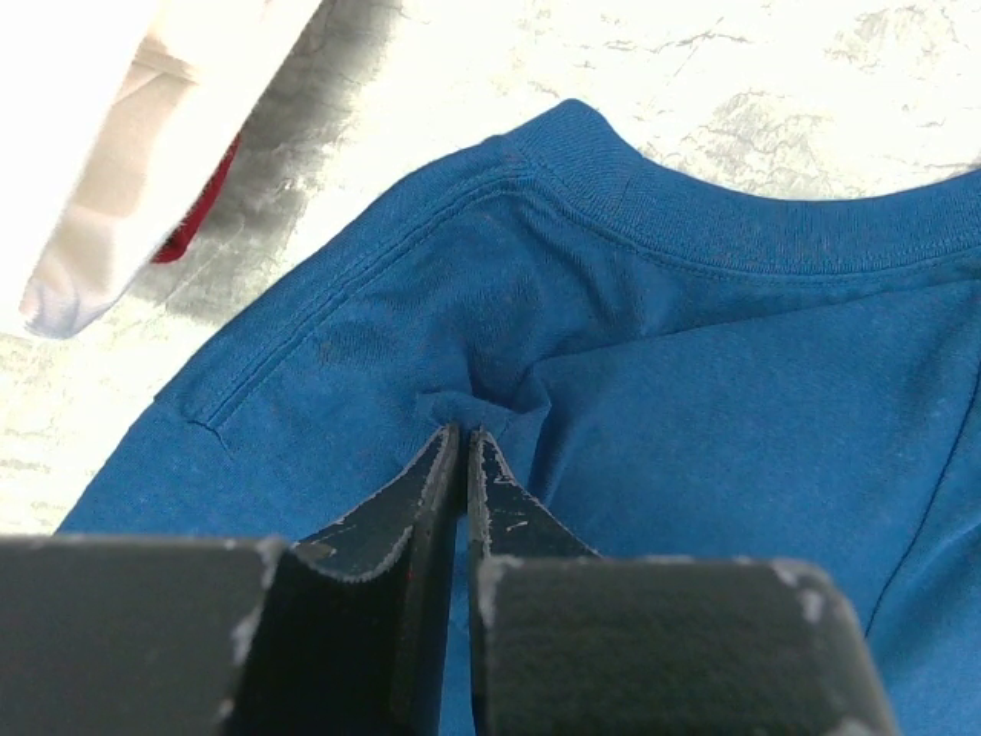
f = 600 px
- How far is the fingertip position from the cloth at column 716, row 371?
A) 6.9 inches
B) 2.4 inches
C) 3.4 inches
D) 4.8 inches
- C
